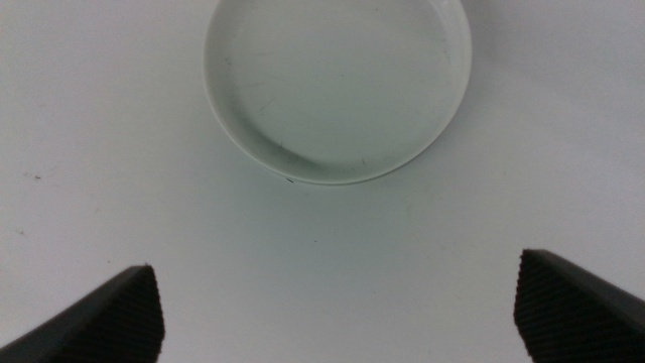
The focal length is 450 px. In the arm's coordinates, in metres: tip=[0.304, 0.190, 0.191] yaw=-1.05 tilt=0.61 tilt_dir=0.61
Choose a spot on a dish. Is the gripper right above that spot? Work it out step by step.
Dish: at (338, 85)
Going straight down, the gripper lands at: (349, 306)
Offset right in the image ≈ -0.006 m
Offset up in the image ≈ 0.153 m
Image right, in the arm's axes = (cos(yaw), sin(yaw)) = (cos(-1.05), sin(-1.05)) = (0.498, -0.867)
Image up, in the arm's axes = (-sin(yaw), cos(yaw)) = (0.867, 0.498)
Move = offset right * image right + offset up * image up = -0.006 * (0.498, -0.867) + 0.153 * (0.867, 0.498) = (0.130, 0.081) m
Goal = tip + move = (0.304, 0.190) + (0.130, 0.081) = (0.434, 0.271) m
Length of the move = sqrt(0.130^2 + 0.081^2) = 0.153 m
Lined up (within 0.02 m)? 0.153 >= 0.02, so no
